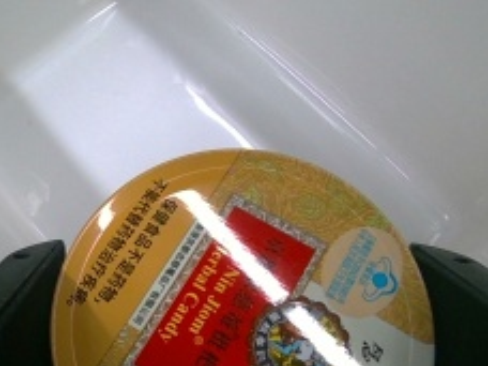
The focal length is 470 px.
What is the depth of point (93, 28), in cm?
25.4
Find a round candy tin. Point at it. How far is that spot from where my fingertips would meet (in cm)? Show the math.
Where the fingertips would meet: at (233, 281), depth ~ 11.2 cm
Round candy tin: at (242, 324), depth ~ 8.1 cm
Forward = object depth - fingertip depth = 8.1 - 11.2 = -3.1 cm
Right of the fingertips ~ -0.1 cm
Down from the fingertips ~ 0.6 cm
Straight-line distance = sqrt(forward**2 + right**2 + down**2) = sqrt((-3.1)**2 + (-0.1)**2 + 0.6**2) = 3.2 cm
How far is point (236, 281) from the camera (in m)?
0.083
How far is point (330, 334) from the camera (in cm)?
8.0
